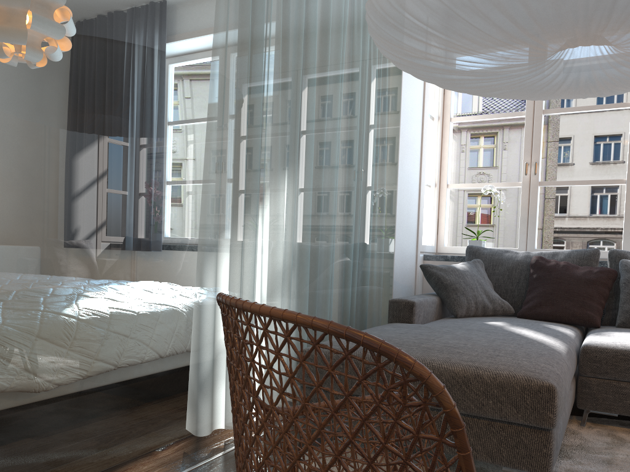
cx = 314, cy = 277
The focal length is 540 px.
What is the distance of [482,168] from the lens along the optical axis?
197 feet

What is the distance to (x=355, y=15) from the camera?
2908mm

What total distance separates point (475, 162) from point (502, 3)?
6240cm

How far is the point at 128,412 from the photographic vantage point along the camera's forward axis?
1.68m

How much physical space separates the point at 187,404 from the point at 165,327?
0.30m

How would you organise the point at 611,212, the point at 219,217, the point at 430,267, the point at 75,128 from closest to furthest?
1. the point at 75,128
2. the point at 219,217
3. the point at 430,267
4. the point at 611,212

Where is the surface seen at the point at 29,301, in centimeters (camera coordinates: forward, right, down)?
(137, -72, 6)

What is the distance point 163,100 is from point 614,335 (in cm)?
239

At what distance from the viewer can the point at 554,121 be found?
181 ft

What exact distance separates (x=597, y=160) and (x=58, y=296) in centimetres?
6051

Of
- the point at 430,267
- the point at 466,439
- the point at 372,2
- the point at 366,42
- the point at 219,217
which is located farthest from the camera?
the point at 430,267

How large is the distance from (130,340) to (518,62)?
1.55 m

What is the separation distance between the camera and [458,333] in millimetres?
2516

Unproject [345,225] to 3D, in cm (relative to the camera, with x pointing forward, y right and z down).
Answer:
(294, 16, -28)

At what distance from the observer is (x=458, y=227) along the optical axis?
202 feet

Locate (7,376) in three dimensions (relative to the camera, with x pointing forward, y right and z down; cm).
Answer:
(133, -75, 24)

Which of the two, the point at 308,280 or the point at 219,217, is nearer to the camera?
the point at 219,217

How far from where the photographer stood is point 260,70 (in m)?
2.18

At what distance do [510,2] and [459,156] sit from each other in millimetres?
63148

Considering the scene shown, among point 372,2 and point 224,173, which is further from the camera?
point 224,173

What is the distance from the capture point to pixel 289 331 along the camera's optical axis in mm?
692

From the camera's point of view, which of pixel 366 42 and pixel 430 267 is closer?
pixel 366 42

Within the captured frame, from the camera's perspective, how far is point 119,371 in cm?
164
